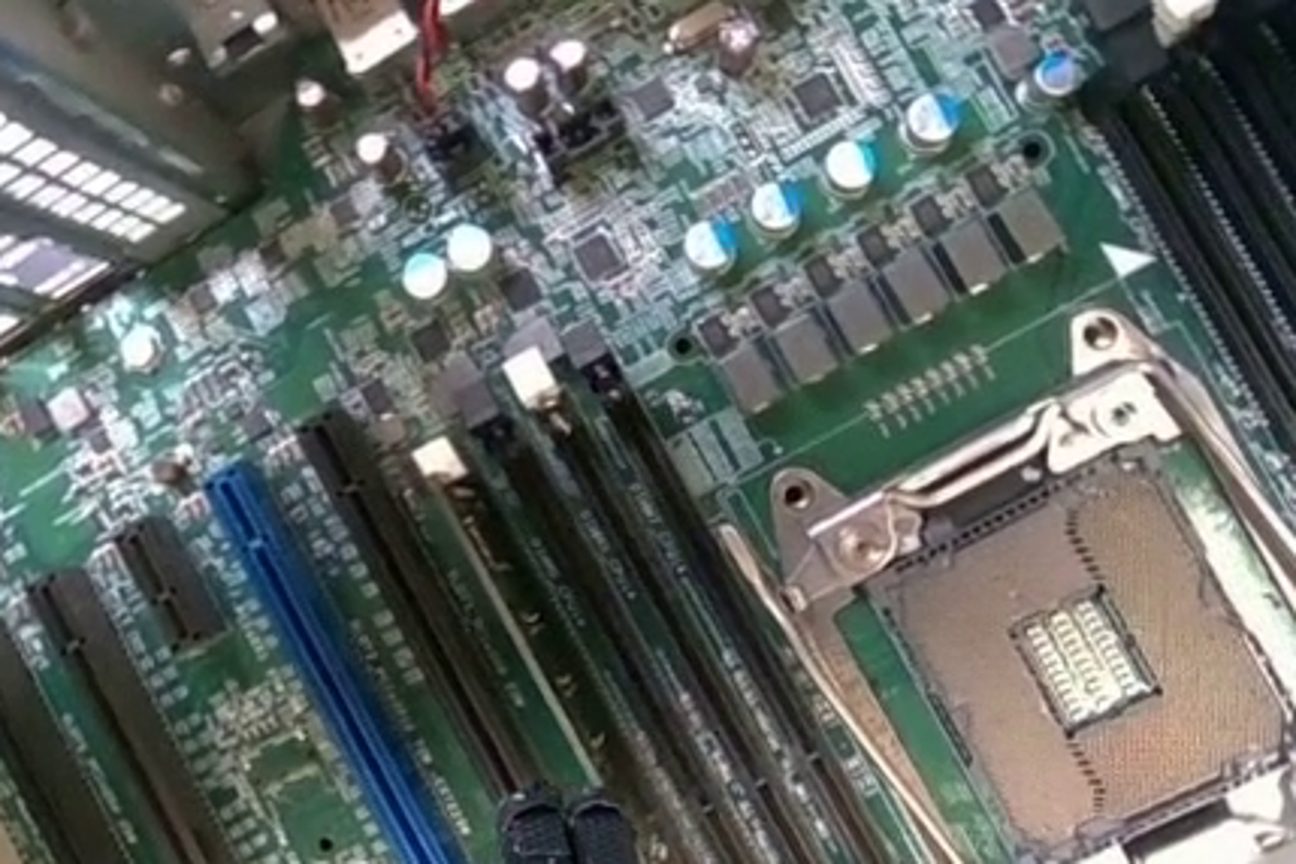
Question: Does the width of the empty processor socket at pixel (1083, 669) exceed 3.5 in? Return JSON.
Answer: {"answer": false}

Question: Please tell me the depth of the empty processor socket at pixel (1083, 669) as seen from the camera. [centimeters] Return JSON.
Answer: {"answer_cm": 20.0}

